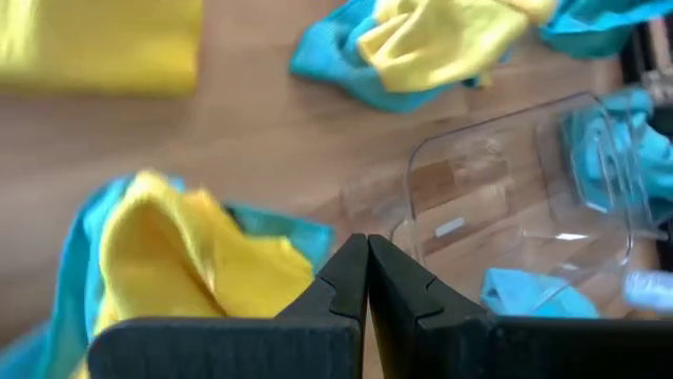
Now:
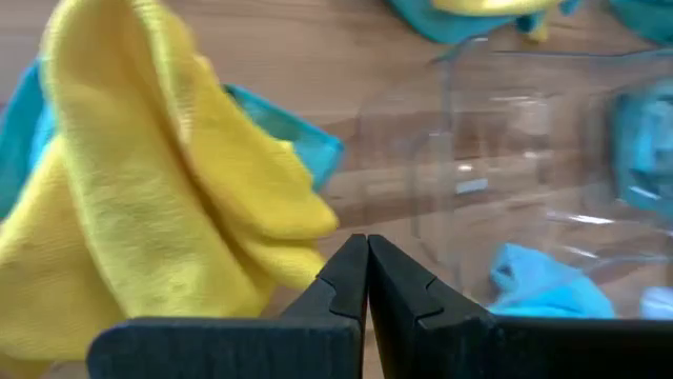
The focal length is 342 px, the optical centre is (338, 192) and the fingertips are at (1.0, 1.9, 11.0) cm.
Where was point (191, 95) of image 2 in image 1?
[213, 255]
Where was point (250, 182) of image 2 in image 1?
[264, 294]
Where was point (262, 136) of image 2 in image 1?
[264, 245]
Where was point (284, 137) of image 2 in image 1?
[279, 232]
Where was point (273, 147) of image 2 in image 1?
[276, 254]
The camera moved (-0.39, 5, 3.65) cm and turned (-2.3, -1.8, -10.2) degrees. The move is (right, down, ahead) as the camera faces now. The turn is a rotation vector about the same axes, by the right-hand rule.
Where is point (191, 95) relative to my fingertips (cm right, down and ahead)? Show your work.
Match in image 1: (213, 255)
Lens distortion: small
Without the rotation = (213, 255) rotated by (2.3, 1.8, 10.2) degrees = (218, 219)
Disparity in y = 219 - 95 = 124 px
Pixels from centre = 219 - 192 = 27 px
Depth = (focal length * move down - pixels from centre * move ahead) / disparity = (342 * 5 - 27 * 3.65) / 124 = (1710 - 98.55) / 124 = 1611.45 / 124 = 13.0 cm
Right of the camera = (x - centre x) * depth / focal length = (191 - 338) * 13.0 / 342 = -5.6 cm
Down from the camera = (y - centre y) * depth / focal length = (95 - 192) * 13.0 / 342 = -3.7 cm
From the fingertips = (right, down, depth) - fingertips = (-5.6, -3.7, 13.0) - (1.0, 1.9, 11.0) = (-6.6, -5.6, 2.0) cm
If I closed now, would that point be between the fingertips? no
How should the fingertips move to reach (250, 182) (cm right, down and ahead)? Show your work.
Match in image 1: (264, 294)
Lens distortion: small
Without the rotation = (264, 294) rotated by (2.3, 1.8, 10.2) degrees = (260, 265)
Disparity in y = 265 - 182 = 83 px
Pixels from centre = 265 - 192 = 73 px
Depth = (focal length * move down - pixels from centre * move ahead) / disparity = (342 * 5 - 73 * 3.65) / 83 = (1710 - 266.45) / 83 = 1443.55 / 83 = 17.4 cm
Right of the camera = (x - centre x) * depth / focal length = (250 - 338) * 17.4 / 342 = -4.5 cm
Down from the camera = (y - centre y) * depth / focal length = (182 - 192) * 17.4 / 342 = -0.5 cm
From the fingertips = (right, down, depth) - fingertips = (-4.5, -0.5, 17.4) - (1.0, 1.9, 11.0) = (-5.5, -2.4, 6.4) cm
If I closed now, would that point be between the fingertips? no
